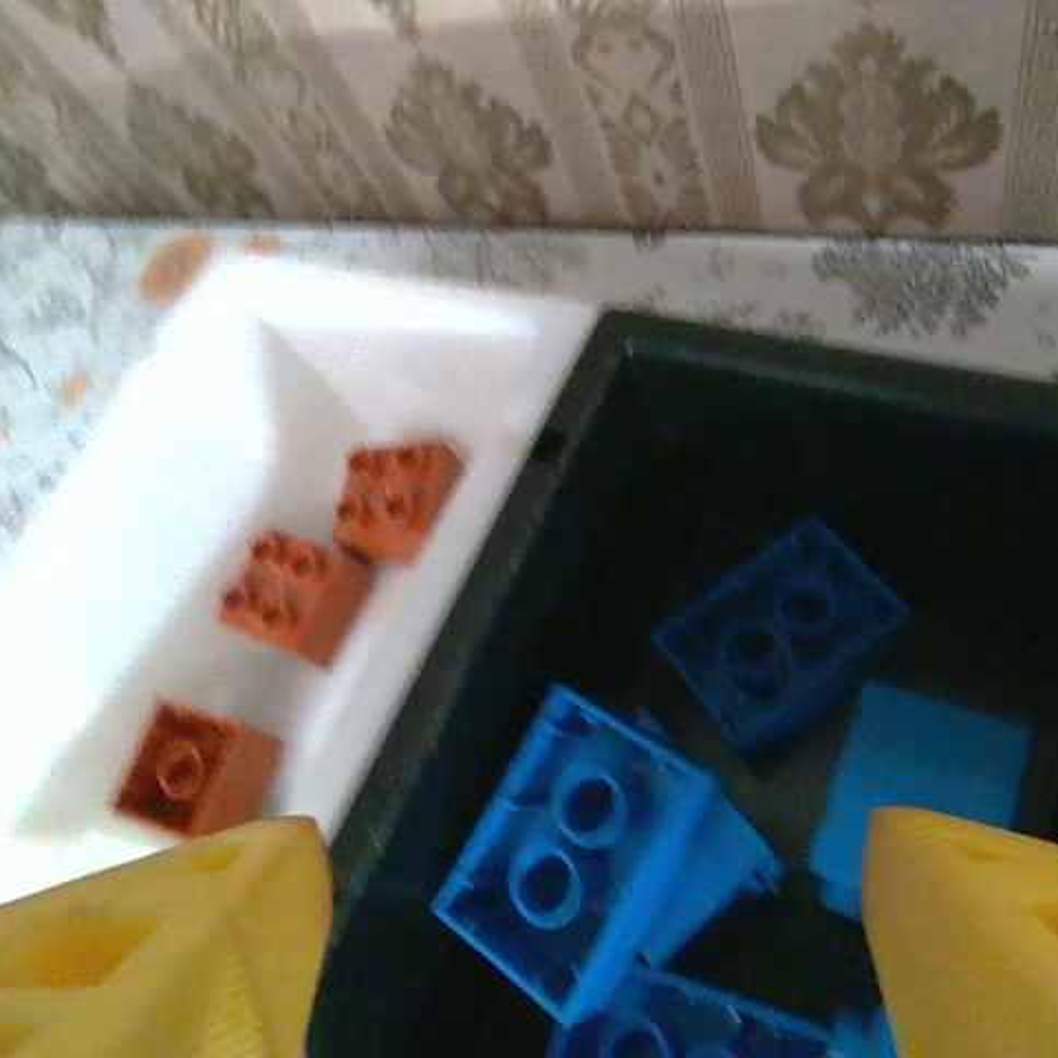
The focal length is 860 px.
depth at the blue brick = 15.3 centimetres
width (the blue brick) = 3.8 centimetres
